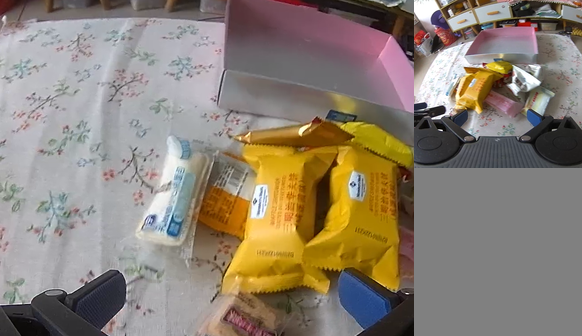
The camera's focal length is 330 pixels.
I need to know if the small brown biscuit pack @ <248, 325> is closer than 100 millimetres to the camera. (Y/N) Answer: N
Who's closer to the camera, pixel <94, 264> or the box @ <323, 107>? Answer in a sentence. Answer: Comparing pixel <94, 264> with the box @ <323, 107>, the nearer to the camera is pixel <94, 264>.
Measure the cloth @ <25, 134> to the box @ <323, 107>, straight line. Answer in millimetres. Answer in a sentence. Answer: A straight line from the cloth @ <25, 134> to the box @ <323, 107> would be 292 millimetres long.
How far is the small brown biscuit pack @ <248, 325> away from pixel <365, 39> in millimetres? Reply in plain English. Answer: Straight-line distance, the small brown biscuit pack @ <248, 325> to pixel <365, 39>: 437 millimetres.
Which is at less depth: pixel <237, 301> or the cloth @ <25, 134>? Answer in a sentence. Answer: In the depth comparison of pixel <237, 301> and the cloth @ <25, 134>, the closer one is pixel <237, 301>.
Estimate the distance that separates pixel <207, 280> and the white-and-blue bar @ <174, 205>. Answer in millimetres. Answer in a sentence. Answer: The direct distance between pixel <207, 280> and the white-and-blue bar @ <174, 205> works out to 58 millimetres.
